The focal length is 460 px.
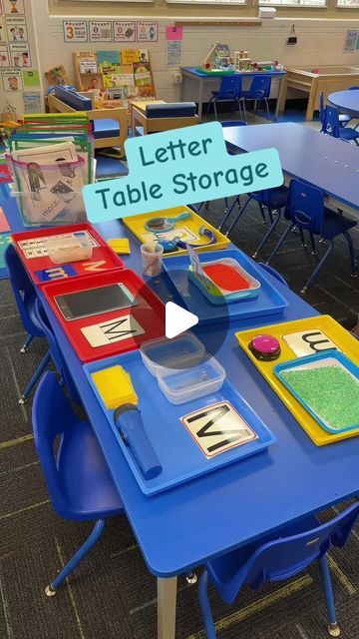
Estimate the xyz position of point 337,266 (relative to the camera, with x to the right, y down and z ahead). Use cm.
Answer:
(114, -38, 332)

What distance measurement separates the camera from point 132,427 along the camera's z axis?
3.50 ft

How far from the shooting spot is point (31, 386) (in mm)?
2111

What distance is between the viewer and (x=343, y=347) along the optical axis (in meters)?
1.39

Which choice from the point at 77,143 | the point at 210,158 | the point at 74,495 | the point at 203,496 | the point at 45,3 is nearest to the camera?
the point at 210,158

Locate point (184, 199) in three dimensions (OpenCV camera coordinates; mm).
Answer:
(10, -210, 804)

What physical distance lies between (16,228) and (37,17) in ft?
15.0

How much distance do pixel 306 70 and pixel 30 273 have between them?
23.1 ft

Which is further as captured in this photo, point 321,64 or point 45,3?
point 321,64

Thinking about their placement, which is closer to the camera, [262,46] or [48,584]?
[48,584]

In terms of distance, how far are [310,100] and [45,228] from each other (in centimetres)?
601

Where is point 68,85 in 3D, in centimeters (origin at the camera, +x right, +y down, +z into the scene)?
(-139, -292, 577)

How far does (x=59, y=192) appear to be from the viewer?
2041 mm

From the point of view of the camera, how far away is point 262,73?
621 cm

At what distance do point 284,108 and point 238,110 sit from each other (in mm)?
906

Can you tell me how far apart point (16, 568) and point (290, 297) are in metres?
1.31

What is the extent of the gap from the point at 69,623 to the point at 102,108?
539 centimetres

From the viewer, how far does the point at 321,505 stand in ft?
3.15

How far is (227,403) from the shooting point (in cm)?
117

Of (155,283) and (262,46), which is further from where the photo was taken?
(262,46)

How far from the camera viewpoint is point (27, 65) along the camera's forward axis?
5.09 meters

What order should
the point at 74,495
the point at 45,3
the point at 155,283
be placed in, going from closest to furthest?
the point at 74,495 → the point at 155,283 → the point at 45,3

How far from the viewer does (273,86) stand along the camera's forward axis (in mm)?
7188
